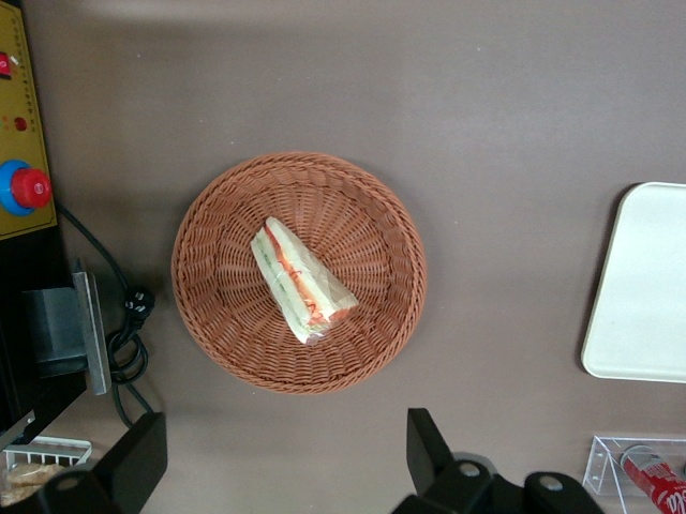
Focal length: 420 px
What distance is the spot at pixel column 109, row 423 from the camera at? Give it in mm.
It's roughly 593 millimetres from the lens.

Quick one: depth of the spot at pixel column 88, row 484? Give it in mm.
About 98 millimetres.

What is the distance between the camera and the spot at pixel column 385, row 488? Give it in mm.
622 millimetres from the camera.

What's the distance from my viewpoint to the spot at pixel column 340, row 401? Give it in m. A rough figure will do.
About 0.58 metres.

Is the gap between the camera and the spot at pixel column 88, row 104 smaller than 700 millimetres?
Yes

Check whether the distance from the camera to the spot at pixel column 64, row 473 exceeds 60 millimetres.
Yes

